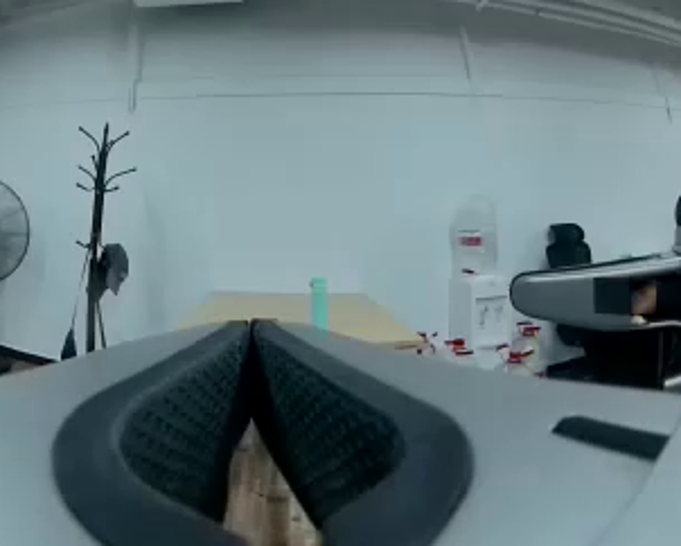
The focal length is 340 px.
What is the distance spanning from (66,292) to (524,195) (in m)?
3.890

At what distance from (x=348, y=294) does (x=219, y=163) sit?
1.393m

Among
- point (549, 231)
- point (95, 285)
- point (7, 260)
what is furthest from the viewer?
point (549, 231)

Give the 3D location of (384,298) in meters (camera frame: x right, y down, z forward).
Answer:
(0.330, 0.197, 2.743)

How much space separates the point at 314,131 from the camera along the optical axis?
8.285ft

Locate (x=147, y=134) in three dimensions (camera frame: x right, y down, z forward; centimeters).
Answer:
(-152.3, -104.5, 228.5)

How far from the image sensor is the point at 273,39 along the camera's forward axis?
2381mm

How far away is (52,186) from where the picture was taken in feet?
7.157

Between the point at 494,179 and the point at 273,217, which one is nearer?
the point at 273,217

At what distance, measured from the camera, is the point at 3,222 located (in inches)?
76.40

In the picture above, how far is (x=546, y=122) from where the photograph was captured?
2.888 meters

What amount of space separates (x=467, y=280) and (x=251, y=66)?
7.729 feet

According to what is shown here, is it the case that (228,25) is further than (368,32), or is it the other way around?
(368,32)

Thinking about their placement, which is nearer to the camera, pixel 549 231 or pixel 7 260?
pixel 7 260

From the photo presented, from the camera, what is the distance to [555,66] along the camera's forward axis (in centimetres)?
288.1

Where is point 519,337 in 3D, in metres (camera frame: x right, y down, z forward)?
(1.310, 0.516, 2.627)

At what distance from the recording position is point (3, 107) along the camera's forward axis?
6.457ft

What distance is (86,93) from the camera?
2131mm

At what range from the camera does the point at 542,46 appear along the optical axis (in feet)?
9.321

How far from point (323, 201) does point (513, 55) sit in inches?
91.42

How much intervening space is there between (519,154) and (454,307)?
55.88 inches

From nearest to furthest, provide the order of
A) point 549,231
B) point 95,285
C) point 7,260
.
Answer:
1. point 95,285
2. point 7,260
3. point 549,231

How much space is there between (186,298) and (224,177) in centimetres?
98.3
